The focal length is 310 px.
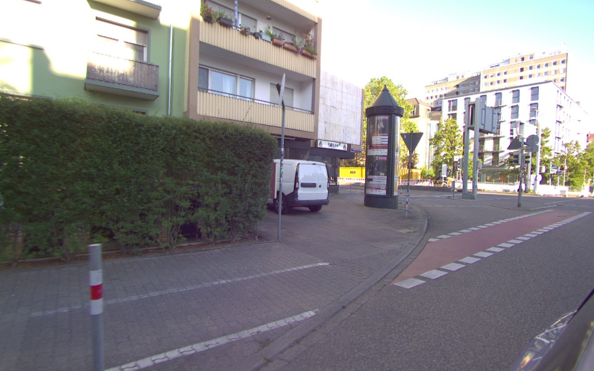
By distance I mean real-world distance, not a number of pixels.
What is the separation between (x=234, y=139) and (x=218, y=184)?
2.92 feet

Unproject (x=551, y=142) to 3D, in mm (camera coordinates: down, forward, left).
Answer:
(-7012, 54044, -43163)

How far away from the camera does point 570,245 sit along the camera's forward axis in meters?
7.14

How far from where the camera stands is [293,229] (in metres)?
8.15

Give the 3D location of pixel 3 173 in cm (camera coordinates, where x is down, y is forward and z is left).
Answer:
(-16, 430, 405)

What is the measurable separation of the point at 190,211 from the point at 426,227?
6.85 m

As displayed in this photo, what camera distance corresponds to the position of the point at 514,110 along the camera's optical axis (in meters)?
58.1

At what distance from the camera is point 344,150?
22.7 m

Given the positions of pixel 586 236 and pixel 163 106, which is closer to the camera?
pixel 586 236

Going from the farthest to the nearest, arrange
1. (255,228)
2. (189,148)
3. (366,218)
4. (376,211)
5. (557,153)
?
(557,153) > (376,211) > (366,218) > (255,228) > (189,148)

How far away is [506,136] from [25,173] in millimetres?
69897

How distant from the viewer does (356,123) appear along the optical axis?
76.8 feet

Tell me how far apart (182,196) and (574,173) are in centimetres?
6886

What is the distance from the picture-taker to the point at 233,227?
7.55m

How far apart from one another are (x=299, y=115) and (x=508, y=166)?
58015 mm

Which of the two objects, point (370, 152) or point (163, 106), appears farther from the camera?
point (370, 152)

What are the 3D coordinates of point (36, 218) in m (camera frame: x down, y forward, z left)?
(0.48, 4.68, 3.91)

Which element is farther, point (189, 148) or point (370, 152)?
point (370, 152)

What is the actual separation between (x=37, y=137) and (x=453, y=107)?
73.4 meters

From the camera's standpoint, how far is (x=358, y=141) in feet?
77.5

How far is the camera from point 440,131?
55999 millimetres

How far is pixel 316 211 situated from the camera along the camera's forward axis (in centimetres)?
1114

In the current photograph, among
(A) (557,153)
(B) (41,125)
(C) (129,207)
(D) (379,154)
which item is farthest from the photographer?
(A) (557,153)
